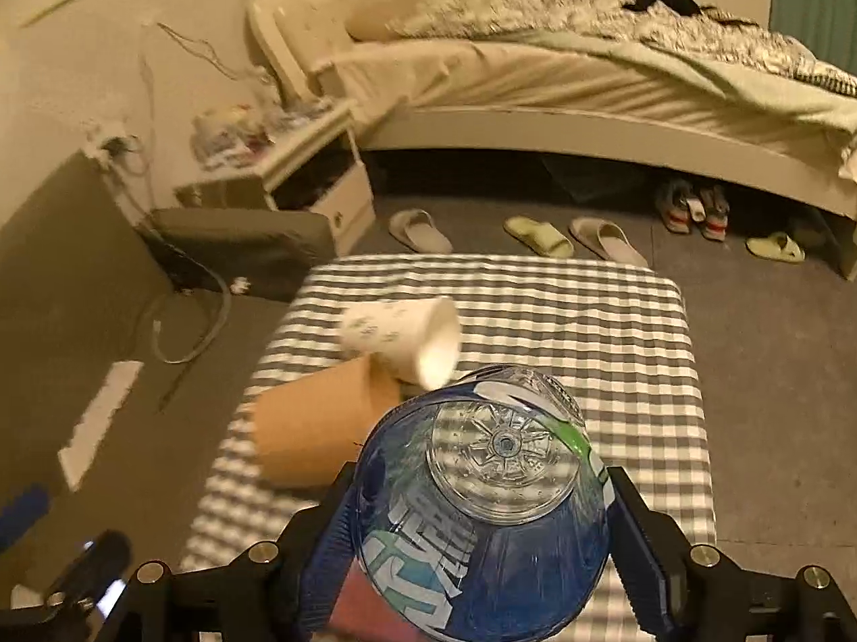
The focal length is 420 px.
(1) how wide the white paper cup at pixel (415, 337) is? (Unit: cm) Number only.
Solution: 6
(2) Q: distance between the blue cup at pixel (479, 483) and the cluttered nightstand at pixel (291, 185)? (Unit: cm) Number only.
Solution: 115
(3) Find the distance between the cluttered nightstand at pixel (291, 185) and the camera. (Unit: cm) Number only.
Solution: 98
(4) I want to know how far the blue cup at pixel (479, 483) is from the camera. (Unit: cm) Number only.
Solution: 9
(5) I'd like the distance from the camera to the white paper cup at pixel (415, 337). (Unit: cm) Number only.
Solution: 29
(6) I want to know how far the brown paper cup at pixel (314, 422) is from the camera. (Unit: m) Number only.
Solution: 0.23
